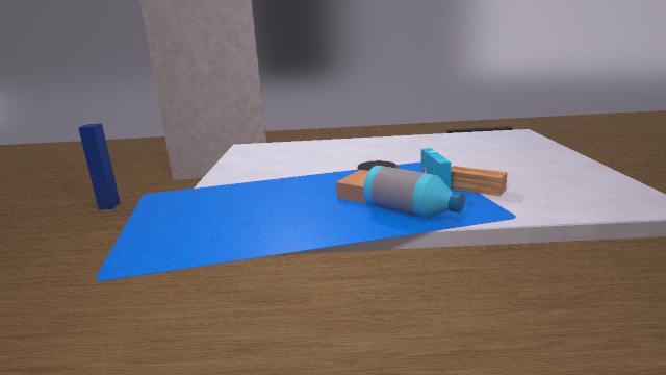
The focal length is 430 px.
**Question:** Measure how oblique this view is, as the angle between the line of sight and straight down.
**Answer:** ~71 degrees

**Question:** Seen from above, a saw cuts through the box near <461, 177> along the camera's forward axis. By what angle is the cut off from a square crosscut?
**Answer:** ~35 degrees

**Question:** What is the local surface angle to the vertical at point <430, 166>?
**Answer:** ~0 degrees

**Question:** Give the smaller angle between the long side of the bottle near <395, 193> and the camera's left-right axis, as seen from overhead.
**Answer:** ~39 degrees

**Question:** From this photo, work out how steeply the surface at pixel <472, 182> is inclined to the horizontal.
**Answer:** ~90 degrees

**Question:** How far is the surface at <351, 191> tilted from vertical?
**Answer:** ~1 degree

